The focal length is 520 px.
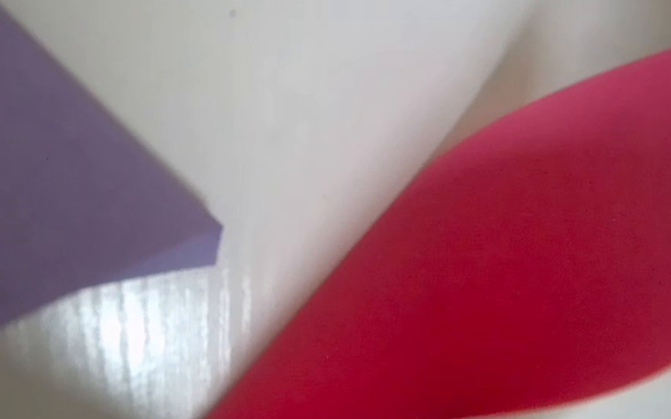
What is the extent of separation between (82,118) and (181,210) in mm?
20

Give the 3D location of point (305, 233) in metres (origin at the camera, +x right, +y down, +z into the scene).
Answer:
(-0.006, 0.004, 0.092)

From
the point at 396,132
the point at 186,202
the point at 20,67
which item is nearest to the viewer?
the point at 20,67

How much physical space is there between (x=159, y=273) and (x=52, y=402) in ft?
0.08

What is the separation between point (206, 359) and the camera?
86 mm

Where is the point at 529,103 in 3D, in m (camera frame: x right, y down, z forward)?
(0.038, -0.020, 0.123)

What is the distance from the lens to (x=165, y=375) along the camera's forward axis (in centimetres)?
8.1

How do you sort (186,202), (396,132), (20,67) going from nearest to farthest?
1. (20,67)
2. (186,202)
3. (396,132)

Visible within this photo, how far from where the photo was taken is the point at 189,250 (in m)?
0.08

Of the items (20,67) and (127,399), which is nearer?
(20,67)

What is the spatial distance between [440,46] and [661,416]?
264 mm

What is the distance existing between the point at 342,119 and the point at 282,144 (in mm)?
12

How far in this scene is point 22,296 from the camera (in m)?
0.06

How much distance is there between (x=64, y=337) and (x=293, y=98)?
0.05 meters

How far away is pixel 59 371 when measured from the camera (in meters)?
0.07

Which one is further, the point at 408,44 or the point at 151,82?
the point at 408,44

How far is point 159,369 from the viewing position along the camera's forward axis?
8.0 centimetres

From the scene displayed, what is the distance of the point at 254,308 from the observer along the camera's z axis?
90 mm

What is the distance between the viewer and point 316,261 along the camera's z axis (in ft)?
0.32

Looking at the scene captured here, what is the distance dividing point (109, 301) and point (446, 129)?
69 millimetres

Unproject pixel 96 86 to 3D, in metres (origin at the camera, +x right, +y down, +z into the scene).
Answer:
(-0.029, -0.014, 0.059)

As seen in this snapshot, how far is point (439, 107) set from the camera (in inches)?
4.07
